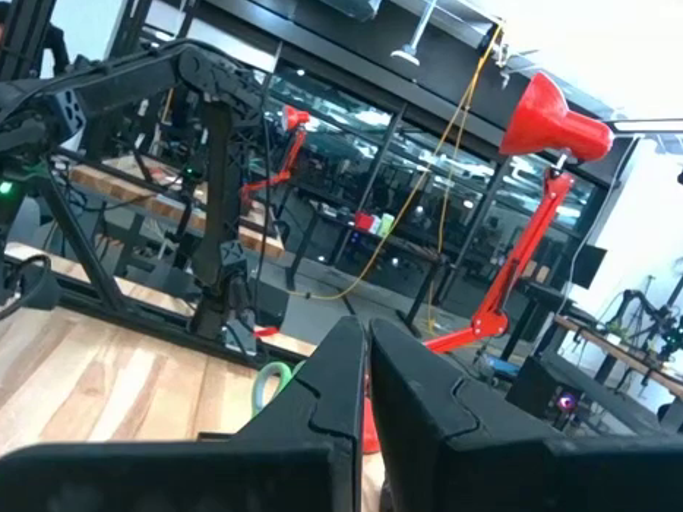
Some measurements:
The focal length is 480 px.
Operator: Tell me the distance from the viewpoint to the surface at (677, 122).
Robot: 12 ft
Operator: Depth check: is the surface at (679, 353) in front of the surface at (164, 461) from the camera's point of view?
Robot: No
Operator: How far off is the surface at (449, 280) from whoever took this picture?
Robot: 15 ft
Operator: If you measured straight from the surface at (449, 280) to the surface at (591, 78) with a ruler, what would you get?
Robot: 7 ft
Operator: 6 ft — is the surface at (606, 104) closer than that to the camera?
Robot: No
